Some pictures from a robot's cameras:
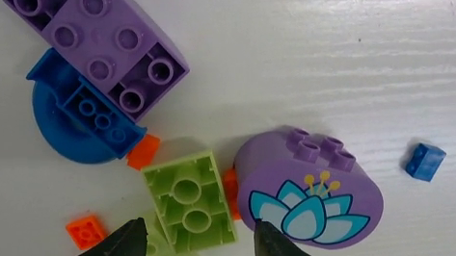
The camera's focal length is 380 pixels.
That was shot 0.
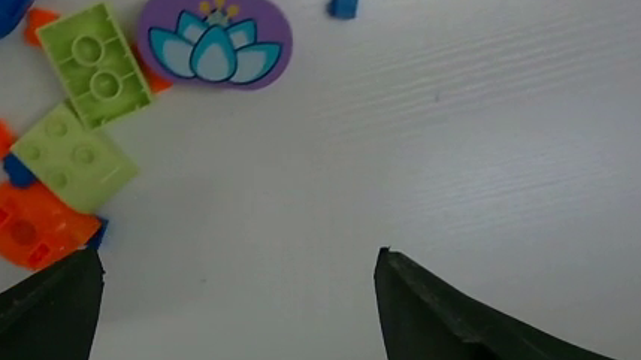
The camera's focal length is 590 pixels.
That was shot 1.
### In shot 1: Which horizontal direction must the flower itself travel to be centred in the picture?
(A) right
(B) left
A

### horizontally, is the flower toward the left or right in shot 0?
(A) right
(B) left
A

